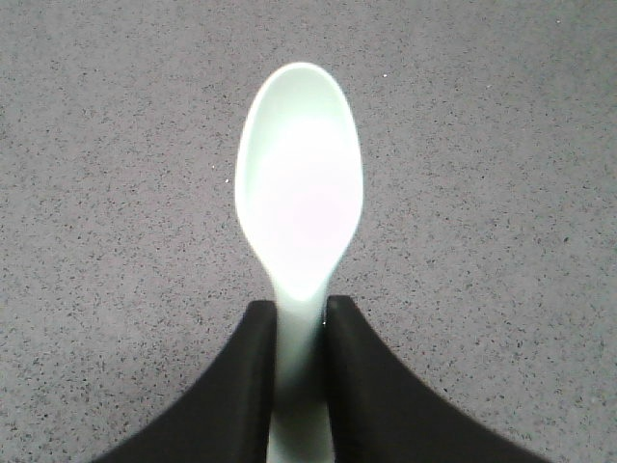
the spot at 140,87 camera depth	48.3 centimeters.
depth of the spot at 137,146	44.4 centimeters.
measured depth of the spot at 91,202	40.9 centimeters.
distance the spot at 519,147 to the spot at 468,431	46.5 centimeters.
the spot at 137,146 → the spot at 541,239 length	37.5 centimeters.
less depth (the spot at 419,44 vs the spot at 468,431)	The spot at 468,431.
